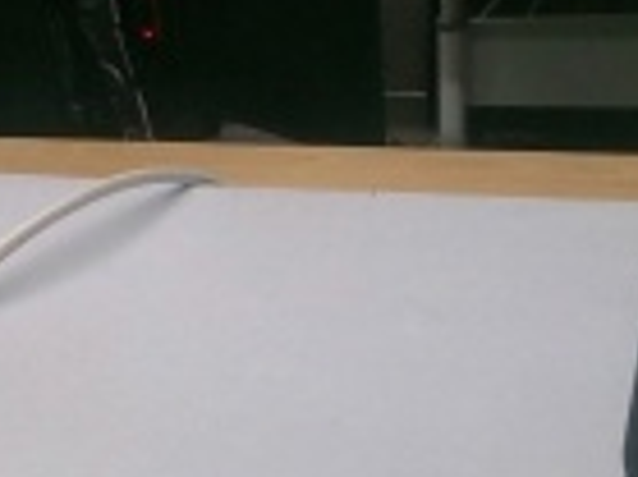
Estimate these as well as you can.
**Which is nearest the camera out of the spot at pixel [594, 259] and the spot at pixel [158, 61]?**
spot at pixel [594, 259]

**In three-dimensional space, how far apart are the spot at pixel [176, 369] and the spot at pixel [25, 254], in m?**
0.1

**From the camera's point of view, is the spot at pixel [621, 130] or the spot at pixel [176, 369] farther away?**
spot at pixel [621, 130]

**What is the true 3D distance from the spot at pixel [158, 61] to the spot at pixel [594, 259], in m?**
2.0

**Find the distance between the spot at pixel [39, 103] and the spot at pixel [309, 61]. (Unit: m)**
0.6

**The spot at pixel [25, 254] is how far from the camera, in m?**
0.4

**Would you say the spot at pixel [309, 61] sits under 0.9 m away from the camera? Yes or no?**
no

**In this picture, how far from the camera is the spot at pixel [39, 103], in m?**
1.7

